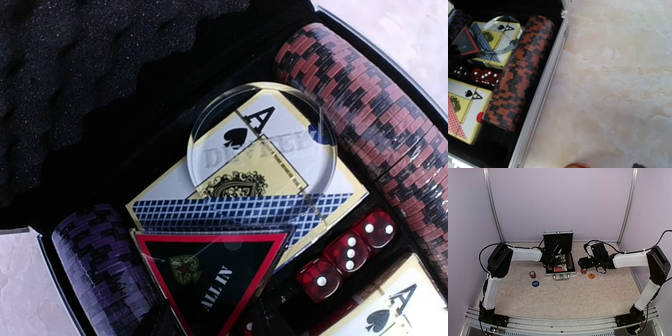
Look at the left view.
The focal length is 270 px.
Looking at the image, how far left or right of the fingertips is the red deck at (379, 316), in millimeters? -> Right 68mm.
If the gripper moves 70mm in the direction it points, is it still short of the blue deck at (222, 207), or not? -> No.
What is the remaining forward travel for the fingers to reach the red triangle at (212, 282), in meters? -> 0.006m.
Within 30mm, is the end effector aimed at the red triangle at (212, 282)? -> Yes.
